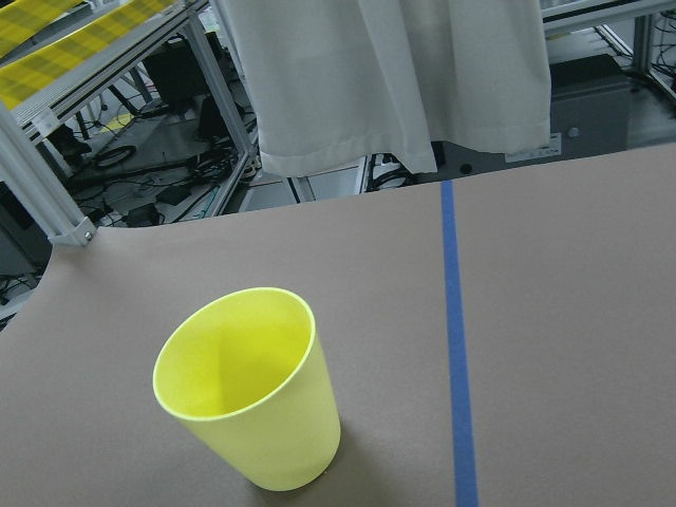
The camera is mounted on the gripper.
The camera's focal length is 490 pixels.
Can you tell how much farther the camera is from pixel (524,231) than from pixel (609,268)? Use mm. Leave out the unit.
53
Can you tell how much farther the camera is from pixel (486,204) than from pixel (557,285)? Use mm. Leave out the unit.
94
Can you tell how much farther the camera is from pixel (510,397) than from pixel (266,430)? Use mm. Leave out the unit.
45
At what distance from the camera does pixel (570,218) appear? Use mm. Leave out the unit.
367
What's the 3D distance pixel (570,218) to pixel (486,204)? Use mm. Leave out the unit.
68
How far does pixel (524,231) sit from pixel (266,430)? Use mm. Leave out the unit.
250
